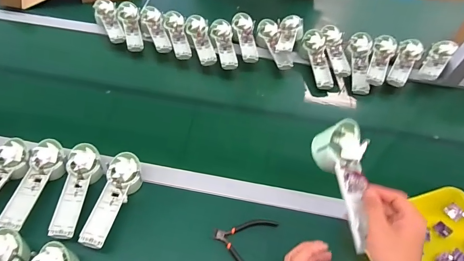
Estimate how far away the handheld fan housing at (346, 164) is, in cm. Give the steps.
Edges: (312, 139), (364, 252)
Real span ≈ 17.5 cm
Span in pixels = √((364 - 312)² + (252 - 139)²) = 124 px
Focal length ≈ 310 px
Depth = focal length · real span / span in pixels = 310 · 17.5 / 124 = 43.8 cm
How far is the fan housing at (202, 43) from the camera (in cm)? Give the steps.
Edges: (193, 14), (207, 66)
Real span ≈ 14.5 cm
Span in pixels = √((207 - 193)² + (66 - 14)²) = 54 px
Depth = focal length · real span / span in pixels = 310 · 14.5 / 54 = 83.2 cm
